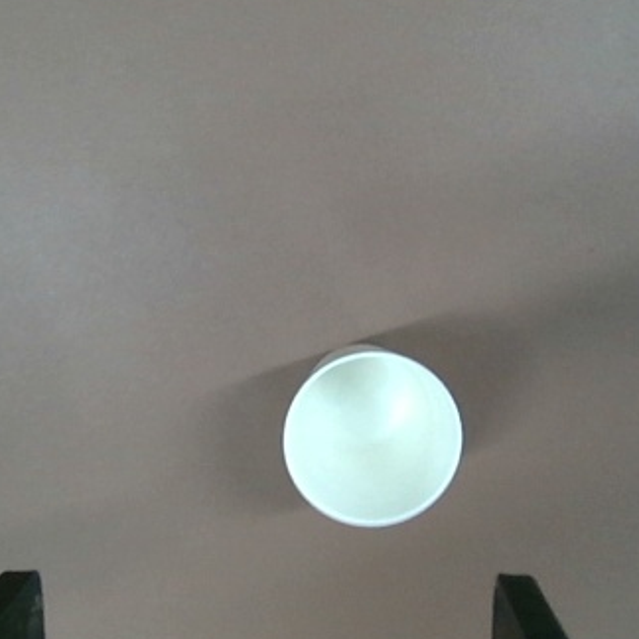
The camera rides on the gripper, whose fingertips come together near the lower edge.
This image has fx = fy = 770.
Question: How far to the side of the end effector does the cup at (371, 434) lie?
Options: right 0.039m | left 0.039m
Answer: right 0.039m

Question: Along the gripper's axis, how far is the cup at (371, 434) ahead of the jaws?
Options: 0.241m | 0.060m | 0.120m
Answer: 0.241m

